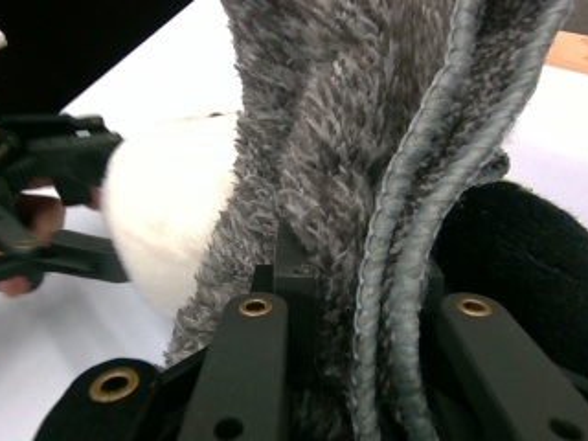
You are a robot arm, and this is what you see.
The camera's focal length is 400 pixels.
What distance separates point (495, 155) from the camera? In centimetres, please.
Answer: 7.5 cm
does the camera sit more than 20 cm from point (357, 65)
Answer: No
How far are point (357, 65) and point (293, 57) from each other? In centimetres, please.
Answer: 1.8 cm
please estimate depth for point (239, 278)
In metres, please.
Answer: 0.112 m
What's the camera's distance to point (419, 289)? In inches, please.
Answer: 2.9 in
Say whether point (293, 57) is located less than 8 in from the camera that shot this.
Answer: Yes
